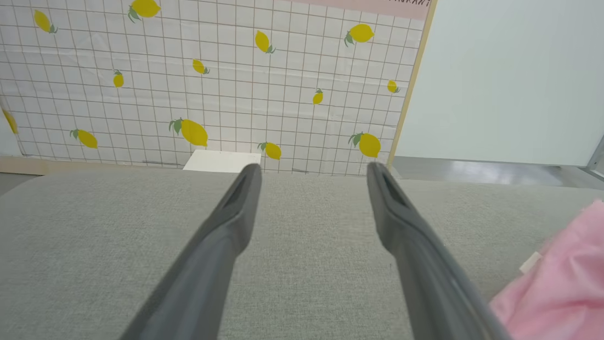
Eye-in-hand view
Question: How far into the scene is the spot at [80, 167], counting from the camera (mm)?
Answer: around 881 mm

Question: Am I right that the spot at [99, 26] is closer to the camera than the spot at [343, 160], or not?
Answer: yes

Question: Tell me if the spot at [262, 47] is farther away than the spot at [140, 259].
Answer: yes

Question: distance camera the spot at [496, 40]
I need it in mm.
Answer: around 919 mm

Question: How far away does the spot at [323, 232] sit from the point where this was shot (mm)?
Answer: around 300 mm

